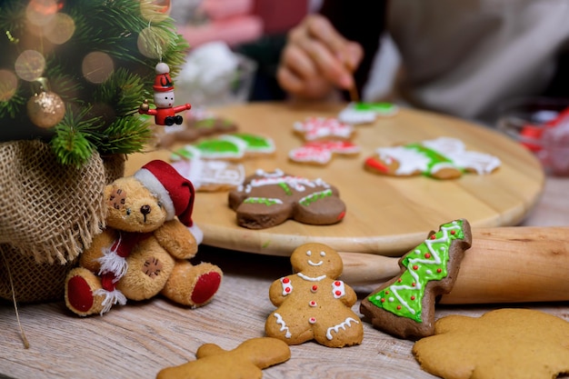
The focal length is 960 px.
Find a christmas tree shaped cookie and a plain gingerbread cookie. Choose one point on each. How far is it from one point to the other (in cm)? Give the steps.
Christmas tree shaped cookie: at (419, 284), depth ≈ 70.2 cm
Plain gingerbread cookie: at (314, 301), depth ≈ 70.0 cm
Difference in the image plane ≈ 7.8 cm
Depth difference = 70.2 - 70.0 = 0.2 cm
Straight-line distance = √(difference in the image plane² + depth difference²) = √(7.8² + 0.2²) = 7.8 cm
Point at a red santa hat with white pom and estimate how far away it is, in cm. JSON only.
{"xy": [169, 190], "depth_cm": 69.6}
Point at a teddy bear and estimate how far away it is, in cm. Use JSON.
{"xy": [143, 247], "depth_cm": 72.2}
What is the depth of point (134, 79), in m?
0.688
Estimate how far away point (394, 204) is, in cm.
89.0
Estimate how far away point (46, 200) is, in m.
0.667
